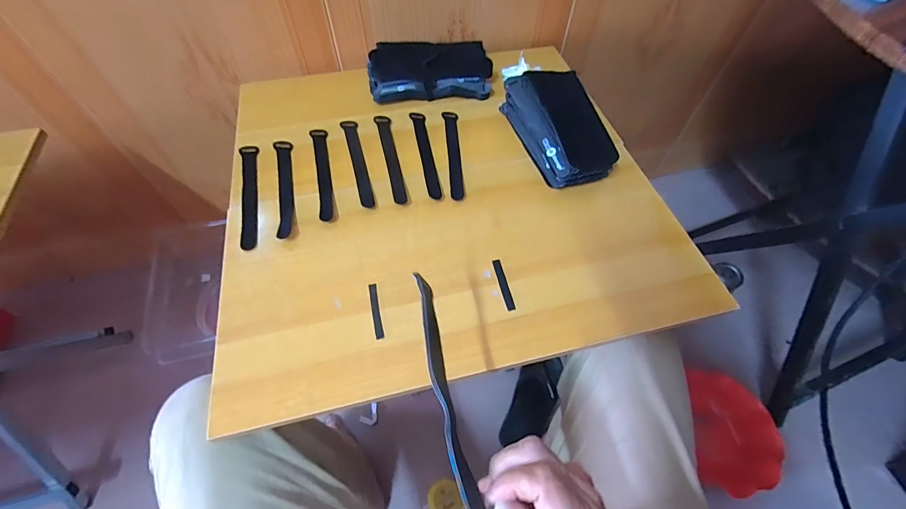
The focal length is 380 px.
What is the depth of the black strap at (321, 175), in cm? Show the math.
Edge pixels: (318, 129), (327, 221)
Actual size ≈ 13.7 cm
Apparent size = √((327 − 318)² + (221 − 129)²) = 92 px
Depth = focal length × actual size / apparent size = 380 × 13.7 / 92 = 56.6 cm
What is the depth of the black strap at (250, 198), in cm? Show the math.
Edge pixels: (248, 146), (248, 250)
Actual size ≈ 14.7 cm
Apparent size = 250 − 146 = 104 px
Depth = focal length × actual size / apparent size = 380 × 14.7 / 104 = 53.7 cm
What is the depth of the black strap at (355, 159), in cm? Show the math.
Edge pixels: (347, 121), (370, 208)
Actual size ≈ 13.7 cm
Apparent size = √((370 − 347)² + (208 − 121)²) = 90 px
Depth = focal length × actual size / apparent size = 380 × 13.7 / 90 = 57.8 cm
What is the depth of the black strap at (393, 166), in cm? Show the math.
Edge pixels: (381, 116), (403, 204)
Actual size ≈ 13.9 cm
Apparent size = √((403 − 381)² + (204 − 116)²) = 91 px
Depth = focal length × actual size / apparent size = 380 × 13.9 / 91 = 58.0 cm
